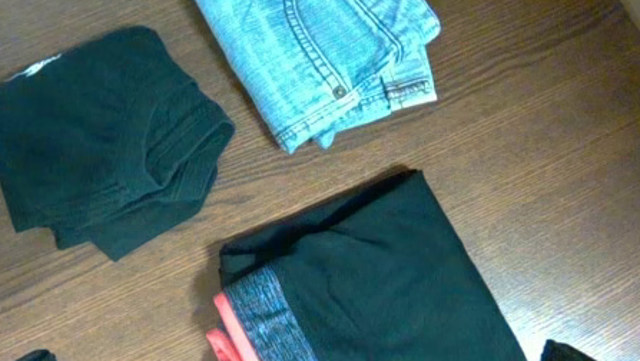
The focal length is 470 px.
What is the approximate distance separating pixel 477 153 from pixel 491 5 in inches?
5.40

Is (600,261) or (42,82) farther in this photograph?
(600,261)

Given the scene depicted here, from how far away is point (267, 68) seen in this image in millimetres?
348

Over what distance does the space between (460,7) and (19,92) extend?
1.196 ft

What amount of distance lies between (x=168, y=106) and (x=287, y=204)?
0.12 meters

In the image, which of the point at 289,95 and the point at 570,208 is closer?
the point at 289,95

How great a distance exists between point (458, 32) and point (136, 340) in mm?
363

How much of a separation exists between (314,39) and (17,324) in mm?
305

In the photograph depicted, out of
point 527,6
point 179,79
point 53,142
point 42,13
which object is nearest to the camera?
point 53,142

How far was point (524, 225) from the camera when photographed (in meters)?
0.38

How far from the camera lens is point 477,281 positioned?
35.1 centimetres

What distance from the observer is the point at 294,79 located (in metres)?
0.35

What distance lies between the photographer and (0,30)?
0.37m

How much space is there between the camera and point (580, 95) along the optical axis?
1.364ft

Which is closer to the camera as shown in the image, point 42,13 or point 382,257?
point 382,257

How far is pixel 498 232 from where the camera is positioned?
14.95 inches

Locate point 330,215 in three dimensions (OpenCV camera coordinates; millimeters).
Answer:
(7, 27, 359)

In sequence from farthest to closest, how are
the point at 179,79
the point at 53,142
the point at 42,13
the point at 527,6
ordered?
the point at 527,6 > the point at 42,13 > the point at 179,79 > the point at 53,142

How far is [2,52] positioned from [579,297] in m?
0.50

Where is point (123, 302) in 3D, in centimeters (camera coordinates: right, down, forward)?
(-14.7, 9.1, 33.2)

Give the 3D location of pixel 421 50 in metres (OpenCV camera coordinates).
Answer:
(0.076, -0.098, 0.365)

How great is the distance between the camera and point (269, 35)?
350 millimetres

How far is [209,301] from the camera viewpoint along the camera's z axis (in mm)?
340
